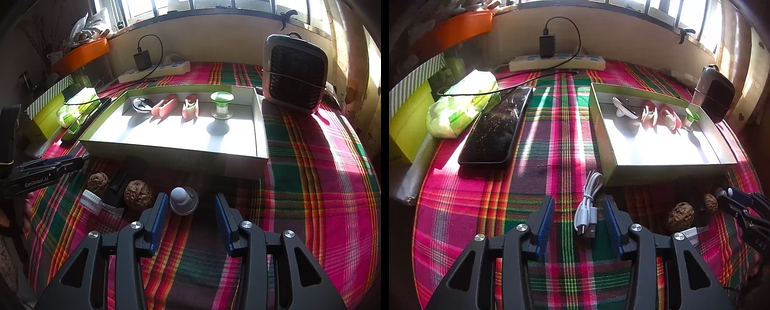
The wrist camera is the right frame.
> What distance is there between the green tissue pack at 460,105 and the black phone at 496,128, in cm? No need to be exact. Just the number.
8
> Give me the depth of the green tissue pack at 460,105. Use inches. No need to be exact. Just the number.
6
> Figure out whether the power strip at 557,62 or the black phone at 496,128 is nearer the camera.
black phone
